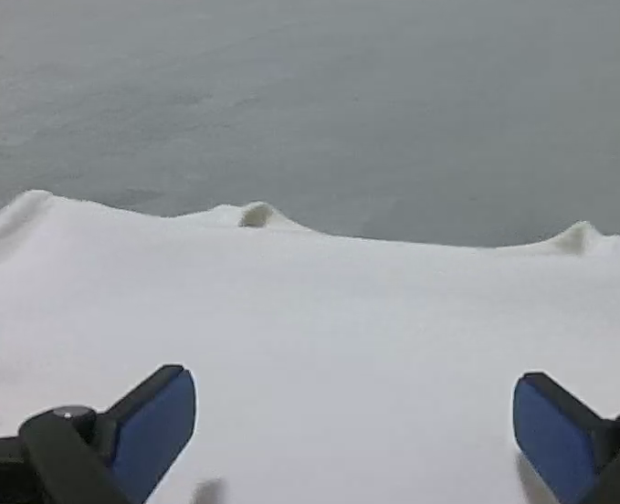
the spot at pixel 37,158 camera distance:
40 centimeters
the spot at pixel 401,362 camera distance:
21 centimeters
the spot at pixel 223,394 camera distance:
21 centimeters
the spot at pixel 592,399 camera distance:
18 centimeters
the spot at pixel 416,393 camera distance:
20 centimeters
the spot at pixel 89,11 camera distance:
72 centimeters
